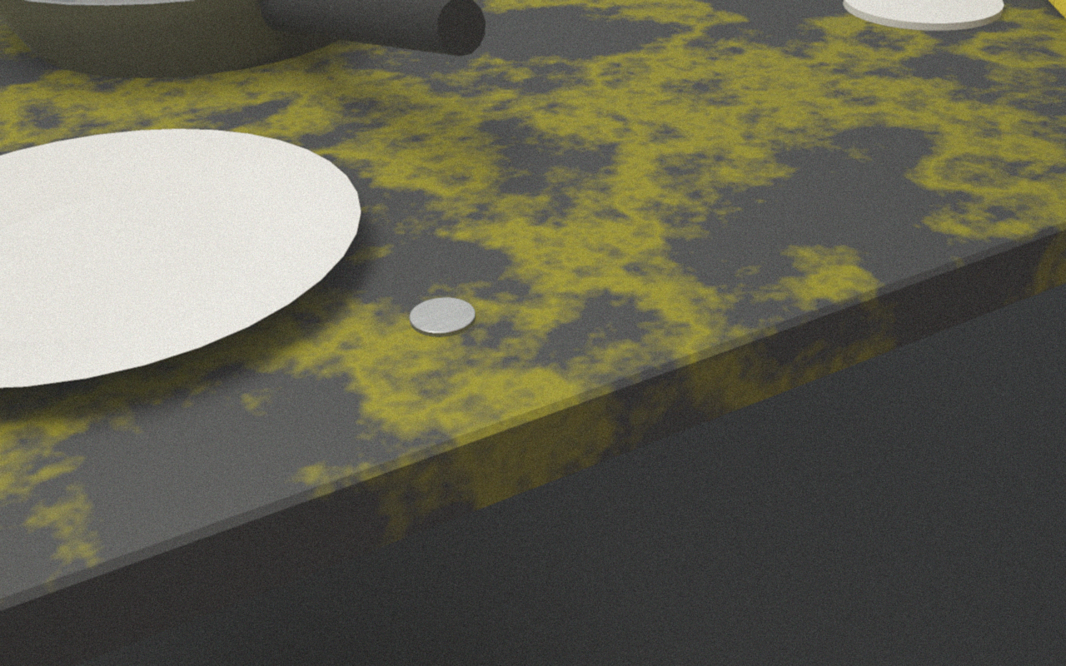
* **distance from camera to the point at <428, 12>:** 42.9 cm
* **distance camera to the coin at <442, 317>:** 37.3 cm
* **depth order the point at <250, 388> vs the point at <650, 114> - farther:** The point at <650, 114>
* **camera-nearest of the point at <213, 481> and the point at <410, 44>:** The point at <213, 481>
* **greater camera distance (the point at <773, 595>, the point at <132, 150>):** The point at <773, 595>
* **the point at <428, 12> to the coin at <442, 317> straight line:** 13.0 cm
* **the point at <410, 44> → the point at <132, 150> length:** 12.6 cm
